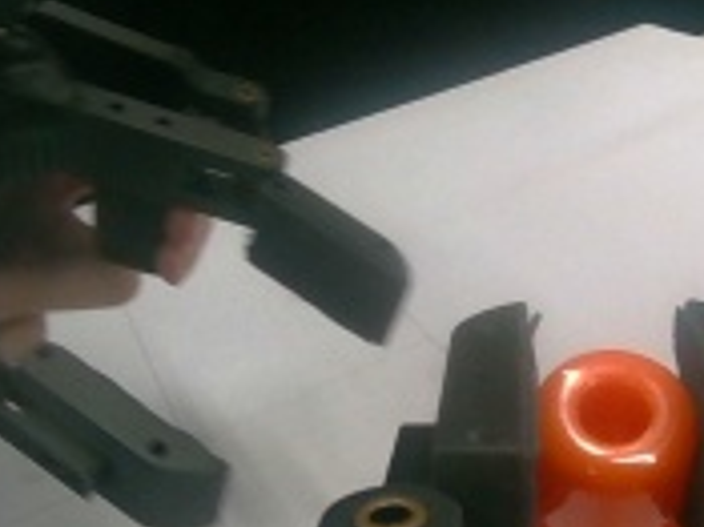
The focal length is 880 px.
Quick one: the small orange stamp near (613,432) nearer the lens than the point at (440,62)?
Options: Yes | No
Yes
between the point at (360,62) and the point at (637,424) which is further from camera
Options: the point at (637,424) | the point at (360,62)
the point at (360,62)
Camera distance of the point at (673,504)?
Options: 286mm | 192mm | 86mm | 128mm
86mm
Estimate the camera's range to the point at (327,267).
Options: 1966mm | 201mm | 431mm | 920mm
201mm
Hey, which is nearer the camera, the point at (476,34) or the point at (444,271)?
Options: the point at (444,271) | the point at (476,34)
the point at (444,271)
